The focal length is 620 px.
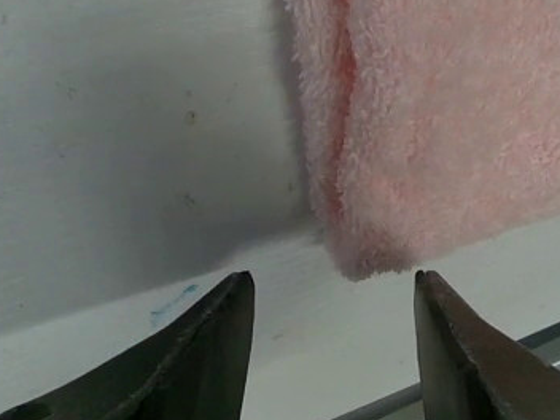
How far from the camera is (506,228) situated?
6.63 inches

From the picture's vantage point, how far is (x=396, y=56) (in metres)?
0.124

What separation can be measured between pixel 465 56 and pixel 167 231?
78 millimetres

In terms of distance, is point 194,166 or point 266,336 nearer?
point 194,166

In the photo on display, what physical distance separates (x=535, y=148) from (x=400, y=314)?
0.072 meters

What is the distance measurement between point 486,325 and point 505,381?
0.025 metres

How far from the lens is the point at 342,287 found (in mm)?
179

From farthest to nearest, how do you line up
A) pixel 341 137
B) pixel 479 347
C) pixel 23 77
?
pixel 341 137
pixel 23 77
pixel 479 347

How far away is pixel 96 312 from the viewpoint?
15.6cm

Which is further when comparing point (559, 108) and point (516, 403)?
point (559, 108)

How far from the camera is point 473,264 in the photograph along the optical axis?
193 millimetres

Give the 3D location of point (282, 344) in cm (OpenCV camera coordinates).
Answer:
(0.1, 3.9, 18.6)

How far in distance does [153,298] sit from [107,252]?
0.75 inches

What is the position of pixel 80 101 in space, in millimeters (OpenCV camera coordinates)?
(-37, -21, 123)

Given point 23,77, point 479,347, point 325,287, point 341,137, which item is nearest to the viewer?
point 479,347

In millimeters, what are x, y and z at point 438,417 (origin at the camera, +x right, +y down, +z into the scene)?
(26, 34, 100)

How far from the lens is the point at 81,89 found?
12.1cm

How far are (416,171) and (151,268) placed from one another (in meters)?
0.066

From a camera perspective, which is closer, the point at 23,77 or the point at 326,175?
the point at 23,77

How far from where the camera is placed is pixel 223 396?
111 millimetres

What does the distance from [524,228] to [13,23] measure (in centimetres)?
15.1

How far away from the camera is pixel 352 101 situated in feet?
0.427

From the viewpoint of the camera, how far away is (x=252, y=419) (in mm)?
204
